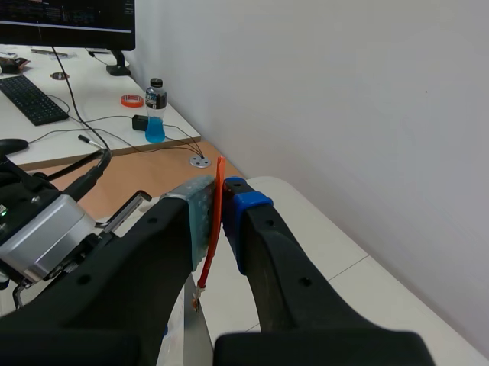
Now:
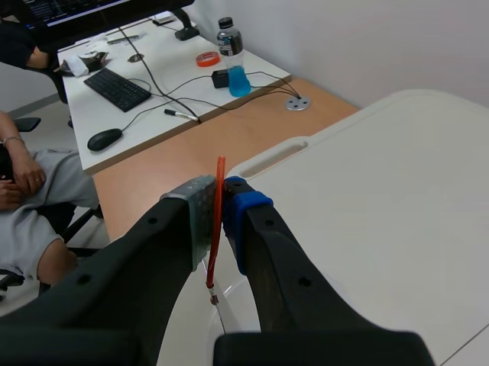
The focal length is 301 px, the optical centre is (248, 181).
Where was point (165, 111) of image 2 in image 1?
[79, 137]
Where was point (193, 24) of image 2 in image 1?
[126, 64]
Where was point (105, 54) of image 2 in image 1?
[26, 61]
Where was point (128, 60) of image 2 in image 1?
[51, 75]
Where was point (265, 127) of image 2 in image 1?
[168, 174]
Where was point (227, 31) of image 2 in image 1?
[156, 89]
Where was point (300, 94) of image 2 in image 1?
[204, 155]
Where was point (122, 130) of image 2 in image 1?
[29, 143]
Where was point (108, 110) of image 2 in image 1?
[18, 119]
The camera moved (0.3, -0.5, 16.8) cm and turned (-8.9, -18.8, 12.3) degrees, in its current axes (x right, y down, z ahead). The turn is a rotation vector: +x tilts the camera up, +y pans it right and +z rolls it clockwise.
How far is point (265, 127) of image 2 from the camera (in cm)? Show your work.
Match in image 1: (168, 174)
Lens distortion: small
With the camera's turn undone = (168, 174) rotated by (8.9, 18.8, -12.3) degrees = (263, 134)
Parallax in y = 134 − 127 = 7 px, too small to triangulate
Depth ≈ 82.4 cm
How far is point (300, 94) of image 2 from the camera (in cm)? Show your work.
Match in image 1: (204, 155)
Lens distortion: small
With the camera's turn undone = (204, 155) rotated by (8.9, 18.8, -12.3) degrees = (293, 106)
Parallax in y = 106 − 94 = 12 px
Pixels from centre = 106 − 181 = -75 px
Depth = (focal length × move down − pixels from centre × move ahead) ÷ parallax = (301 × (-0.5) − (-75) × 16.8) ÷ 12 = (-150.5 − (-1260)) ÷ 12 = 1109.5 ÷ 12 = 92.5 cm
